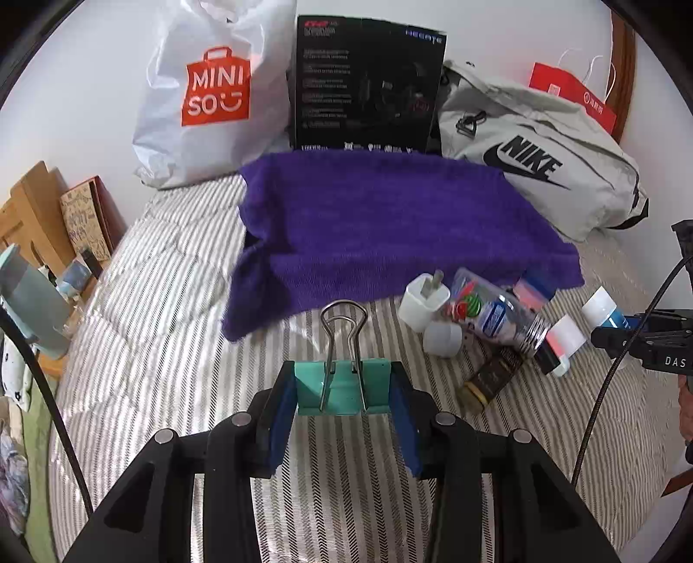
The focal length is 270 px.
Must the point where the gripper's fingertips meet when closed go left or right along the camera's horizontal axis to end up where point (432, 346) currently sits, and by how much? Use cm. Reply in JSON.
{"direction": "right", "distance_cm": 6.0}

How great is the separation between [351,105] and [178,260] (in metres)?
0.309

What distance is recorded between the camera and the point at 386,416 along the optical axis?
5.80 inches

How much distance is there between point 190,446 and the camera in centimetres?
6.2

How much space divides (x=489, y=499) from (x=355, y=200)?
11.69 inches

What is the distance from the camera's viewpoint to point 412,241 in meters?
0.241

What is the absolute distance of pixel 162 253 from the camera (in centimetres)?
22.9

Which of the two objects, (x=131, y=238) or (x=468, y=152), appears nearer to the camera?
(x=131, y=238)

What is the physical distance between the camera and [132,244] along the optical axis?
0.236m

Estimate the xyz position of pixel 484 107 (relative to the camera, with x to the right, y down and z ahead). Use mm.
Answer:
(221, -302, 289)

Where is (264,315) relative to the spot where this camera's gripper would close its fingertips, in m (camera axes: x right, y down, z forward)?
(-0.053, -0.024, 0.045)

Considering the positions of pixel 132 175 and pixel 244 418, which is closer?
pixel 244 418

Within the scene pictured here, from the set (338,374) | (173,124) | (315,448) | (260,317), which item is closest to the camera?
(338,374)

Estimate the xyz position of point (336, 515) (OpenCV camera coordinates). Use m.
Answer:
(-0.003, 0.116, 0.109)

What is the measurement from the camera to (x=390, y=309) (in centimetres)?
19.8

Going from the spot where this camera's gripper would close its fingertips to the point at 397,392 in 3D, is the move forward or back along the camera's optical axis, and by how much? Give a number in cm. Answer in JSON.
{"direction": "back", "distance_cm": 3.9}

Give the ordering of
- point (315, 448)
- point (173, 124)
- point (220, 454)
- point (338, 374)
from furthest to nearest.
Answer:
1. point (173, 124)
2. point (315, 448)
3. point (338, 374)
4. point (220, 454)

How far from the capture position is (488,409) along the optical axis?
0.149 metres

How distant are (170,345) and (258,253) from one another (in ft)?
0.325

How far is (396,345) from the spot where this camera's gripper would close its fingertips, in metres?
0.061

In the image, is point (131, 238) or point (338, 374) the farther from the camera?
point (131, 238)

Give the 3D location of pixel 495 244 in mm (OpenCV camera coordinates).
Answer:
(167, -62, 253)

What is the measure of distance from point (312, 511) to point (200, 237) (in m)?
0.258

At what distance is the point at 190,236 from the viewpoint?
24.4 centimetres

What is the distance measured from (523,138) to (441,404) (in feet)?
1.262

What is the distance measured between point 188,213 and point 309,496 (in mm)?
312

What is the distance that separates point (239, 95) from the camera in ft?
0.733
